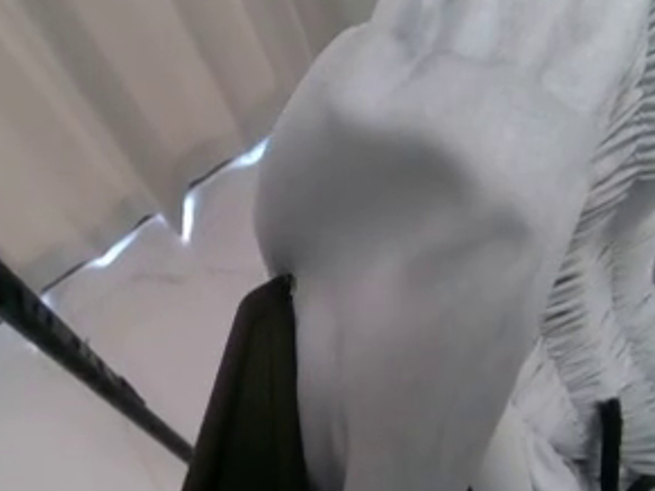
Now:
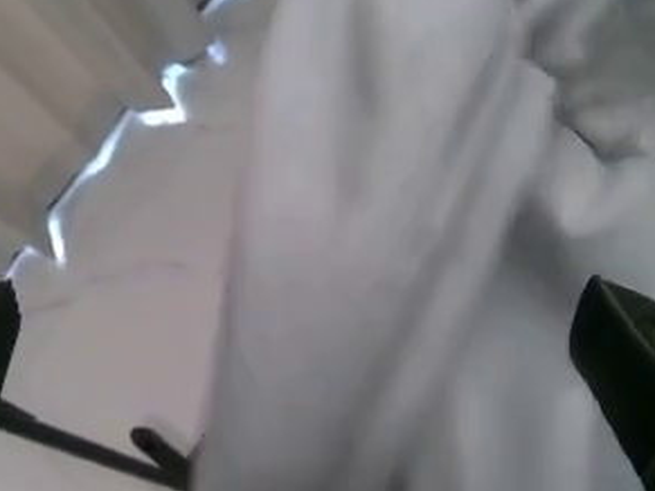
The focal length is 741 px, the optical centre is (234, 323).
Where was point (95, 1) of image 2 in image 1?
[304, 11]
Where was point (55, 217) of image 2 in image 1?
[193, 196]
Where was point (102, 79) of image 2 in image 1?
[282, 84]
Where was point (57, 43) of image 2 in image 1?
[254, 39]
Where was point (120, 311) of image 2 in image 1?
[227, 308]
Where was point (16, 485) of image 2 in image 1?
[81, 434]
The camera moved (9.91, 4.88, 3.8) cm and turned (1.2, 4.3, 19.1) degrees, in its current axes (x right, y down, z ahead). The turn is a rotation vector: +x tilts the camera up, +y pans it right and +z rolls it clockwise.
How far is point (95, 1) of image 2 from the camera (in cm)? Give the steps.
Same point in image 1: (304, 11)
Lens distortion: small
Without the rotation = (304, 11) rotated by (-1.2, -4.3, -19.1) degrees = (146, 32)
Parallax in x = 146 - 95 = 51 px
Pixels from centre = 146 - 234 = -88 px
Depth = (focal length * move right - pixels from centre * move ahead) / parallax = (741 * 9.91 - (-88) * 3.8) / 51 = (7343.31 - (-334.4)) / 51 = 7677.71 / 51 = 150.5 cm
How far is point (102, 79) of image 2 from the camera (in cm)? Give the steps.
Same point in image 1: (282, 84)
Lens distortion: small
Without the rotation = (282, 84) rotated by (-1.2, -4.3, -19.1) degrees = (149, 107)
Parallax in x = 149 - 102 = 47 px
Pixels from centre = 149 - 234 = -85 px
Depth = (focal length * move right - pixels from centre * move ahead) / parallax = (741 * 9.91 - (-85) * 3.8) / 47 = (7343.31 - (-323)) / 47 = 7666.31 / 47 = 163.1 cm
